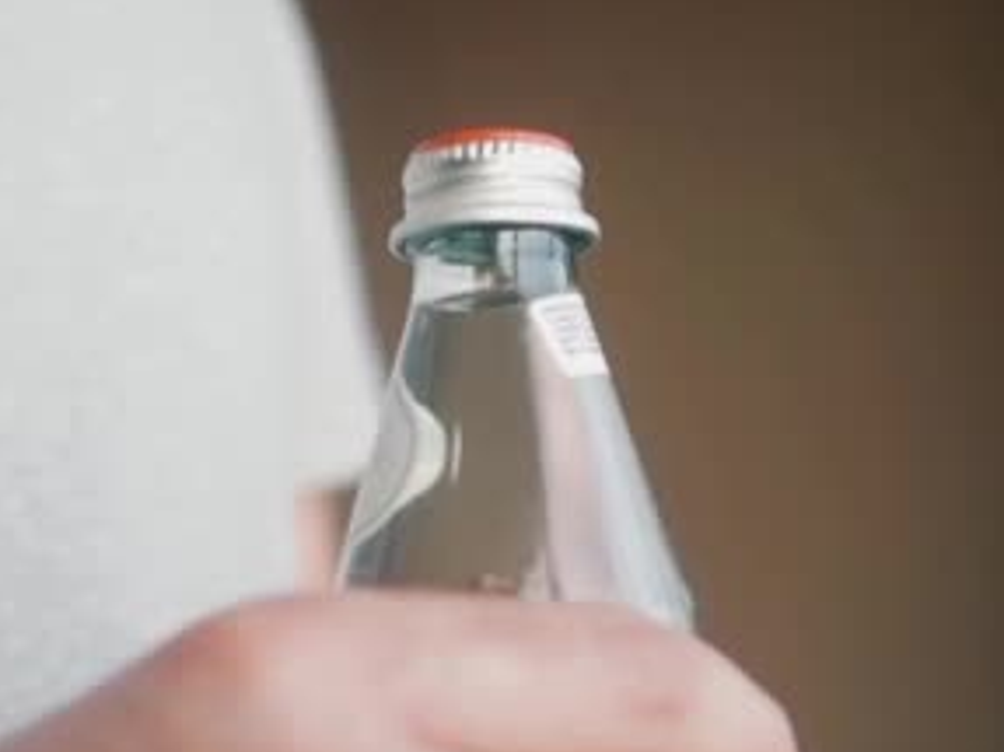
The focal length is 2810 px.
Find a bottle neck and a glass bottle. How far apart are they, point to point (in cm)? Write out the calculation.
Bottle neck: pixel (491, 264), depth ≈ 45.1 cm
Glass bottle: pixel (505, 396), depth ≈ 44.8 cm
Offset in the image plane ≈ 2.1 cm
Depth offset = 45.1 − 44.8 = 0.3 cm
Straight-line distance = √(offset in the image plane² + depth offset²) = √(2.1² + 0.3²) = 2.1 cm
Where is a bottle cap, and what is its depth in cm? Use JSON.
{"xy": [491, 187], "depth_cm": 42.5}
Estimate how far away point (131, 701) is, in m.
0.362
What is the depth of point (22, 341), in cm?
56.9
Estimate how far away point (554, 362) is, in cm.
44.5
